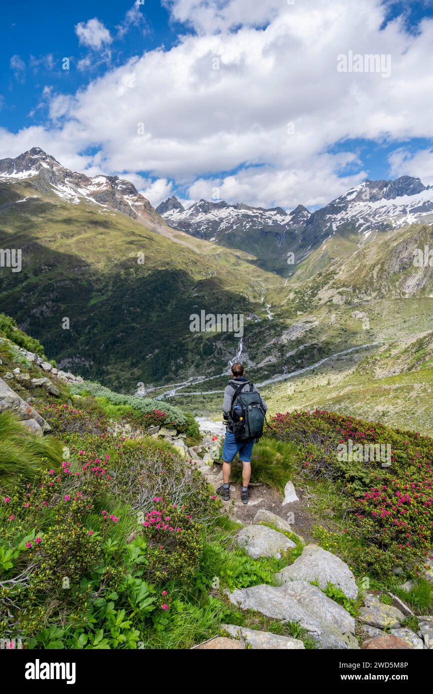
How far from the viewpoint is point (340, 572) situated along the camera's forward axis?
5504mm

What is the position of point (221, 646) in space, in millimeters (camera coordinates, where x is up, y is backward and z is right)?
(-3249, -3373, 57)

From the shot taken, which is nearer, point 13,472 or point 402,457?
point 13,472

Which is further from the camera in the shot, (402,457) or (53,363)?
(53,363)

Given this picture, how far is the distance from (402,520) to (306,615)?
3.45 metres

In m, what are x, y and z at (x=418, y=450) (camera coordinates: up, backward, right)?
(-3.36, -10.16, 6.57)

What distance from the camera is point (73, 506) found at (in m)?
3.90

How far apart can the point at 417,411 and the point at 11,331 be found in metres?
30.0

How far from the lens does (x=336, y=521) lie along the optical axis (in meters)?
7.52

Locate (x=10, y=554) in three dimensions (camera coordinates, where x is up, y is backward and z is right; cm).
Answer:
(-200, -300, -198)

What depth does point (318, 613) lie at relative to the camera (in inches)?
175

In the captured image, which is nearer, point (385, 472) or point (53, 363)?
point (385, 472)

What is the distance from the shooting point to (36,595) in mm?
2939

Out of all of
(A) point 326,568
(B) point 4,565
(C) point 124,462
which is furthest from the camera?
(C) point 124,462

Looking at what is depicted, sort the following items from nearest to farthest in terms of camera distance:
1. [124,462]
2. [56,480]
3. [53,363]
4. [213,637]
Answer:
1. [213,637]
2. [56,480]
3. [124,462]
4. [53,363]

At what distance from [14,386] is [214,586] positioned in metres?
10.2

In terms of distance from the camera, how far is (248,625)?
4020 millimetres

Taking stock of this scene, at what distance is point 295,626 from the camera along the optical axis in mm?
4066

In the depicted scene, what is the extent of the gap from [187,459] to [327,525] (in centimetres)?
447

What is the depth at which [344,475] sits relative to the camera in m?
8.79

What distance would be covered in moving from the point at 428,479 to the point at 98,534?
8.25 m

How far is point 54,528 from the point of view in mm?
3498
